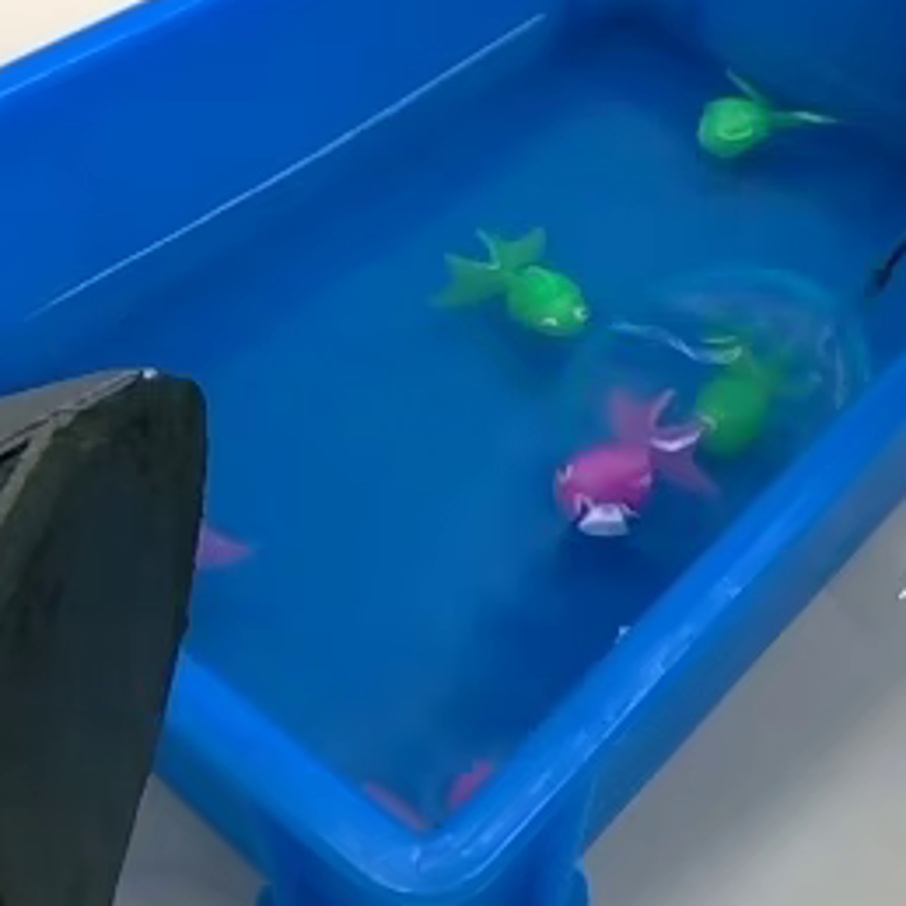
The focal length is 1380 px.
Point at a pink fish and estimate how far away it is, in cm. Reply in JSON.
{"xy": [603, 484], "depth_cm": 28.9}
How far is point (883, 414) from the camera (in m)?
0.244
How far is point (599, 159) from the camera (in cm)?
36.8
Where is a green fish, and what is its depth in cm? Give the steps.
Location: (540, 299)
Edge pixels: (445, 257), (577, 292)
Span in the image = √((577 - 445)² + (292 - 257)²) = 137 px
Actual span ≈ 3.4 cm
Distance from the camera = focal length × actual span / span in the image = 1380 × 3.4 / 137 = 34.2 cm
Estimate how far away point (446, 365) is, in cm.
31.1
